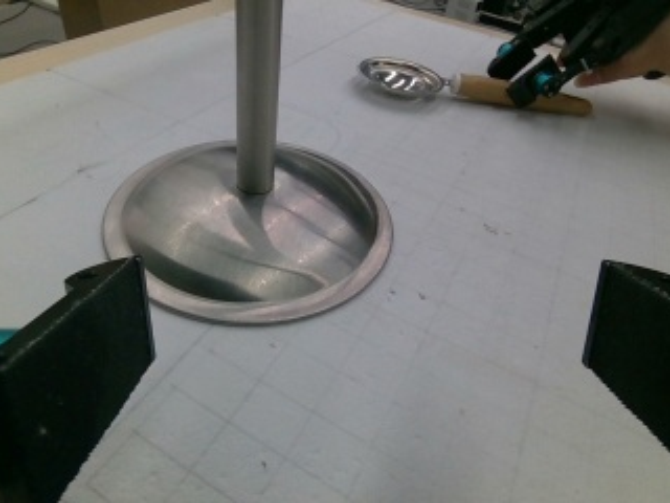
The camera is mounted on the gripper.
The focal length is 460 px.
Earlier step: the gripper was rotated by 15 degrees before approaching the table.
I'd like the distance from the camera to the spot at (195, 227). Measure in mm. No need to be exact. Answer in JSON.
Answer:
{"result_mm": 222}
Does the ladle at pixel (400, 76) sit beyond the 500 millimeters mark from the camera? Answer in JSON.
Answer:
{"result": false}
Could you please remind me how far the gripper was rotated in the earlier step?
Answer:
15 degrees
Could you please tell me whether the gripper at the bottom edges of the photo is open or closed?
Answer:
It is open
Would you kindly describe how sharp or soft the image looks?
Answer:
Slightly soft and grainy
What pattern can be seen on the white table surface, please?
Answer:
Faint grid lines
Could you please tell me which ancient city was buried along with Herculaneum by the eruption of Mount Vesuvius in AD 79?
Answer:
The ancient Roman city of Pompeii was buried by that eruption.
